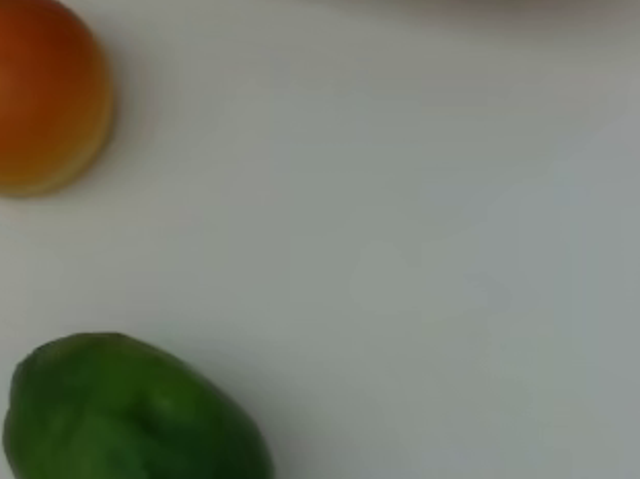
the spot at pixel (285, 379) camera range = 0.39 m
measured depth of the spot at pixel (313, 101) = 0.43 m
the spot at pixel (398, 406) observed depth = 0.38 m
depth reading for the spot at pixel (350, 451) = 0.38 m
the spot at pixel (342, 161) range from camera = 0.42 m
